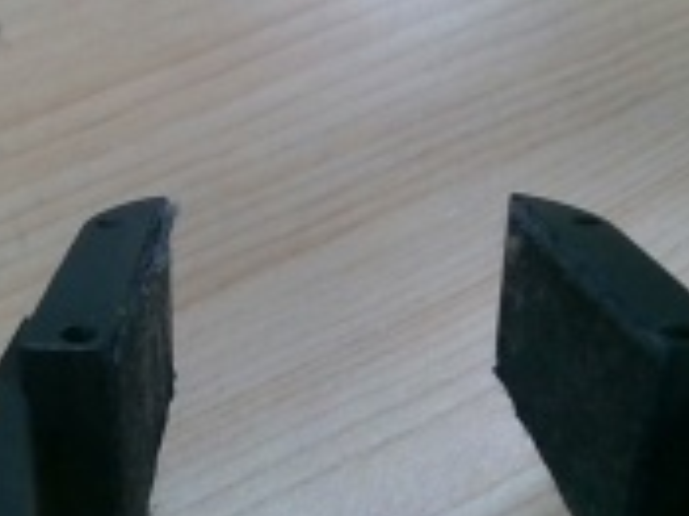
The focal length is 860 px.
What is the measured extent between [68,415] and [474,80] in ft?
0.594

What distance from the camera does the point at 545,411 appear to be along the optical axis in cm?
9.7

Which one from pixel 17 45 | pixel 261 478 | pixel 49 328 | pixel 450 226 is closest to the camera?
pixel 49 328

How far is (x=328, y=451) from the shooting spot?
0.570 ft

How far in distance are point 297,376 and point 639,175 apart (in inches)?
3.89

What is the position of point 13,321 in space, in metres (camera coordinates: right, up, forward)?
(-0.075, -0.014, 0.188)

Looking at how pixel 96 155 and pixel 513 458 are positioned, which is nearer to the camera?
pixel 513 458

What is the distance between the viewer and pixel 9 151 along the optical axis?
0.711 ft

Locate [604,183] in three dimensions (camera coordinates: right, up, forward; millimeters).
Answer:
(62, 18, 214)

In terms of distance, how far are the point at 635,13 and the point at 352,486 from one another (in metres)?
0.160

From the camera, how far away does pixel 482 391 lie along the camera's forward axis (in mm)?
182

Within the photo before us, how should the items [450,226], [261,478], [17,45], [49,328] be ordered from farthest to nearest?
[17,45]
[450,226]
[261,478]
[49,328]

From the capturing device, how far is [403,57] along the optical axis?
0.781 ft

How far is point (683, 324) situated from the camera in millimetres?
78

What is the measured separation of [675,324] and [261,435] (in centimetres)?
11.2

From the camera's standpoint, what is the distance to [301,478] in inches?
6.71

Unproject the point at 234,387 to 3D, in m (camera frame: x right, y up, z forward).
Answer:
(-0.024, -0.027, 0.181)

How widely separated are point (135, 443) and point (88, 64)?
0.584 feet

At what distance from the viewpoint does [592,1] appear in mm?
252

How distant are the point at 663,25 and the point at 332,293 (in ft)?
0.419

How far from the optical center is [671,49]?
241 millimetres

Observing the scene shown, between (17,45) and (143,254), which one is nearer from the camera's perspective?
(143,254)

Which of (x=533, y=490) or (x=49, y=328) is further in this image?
(x=533, y=490)
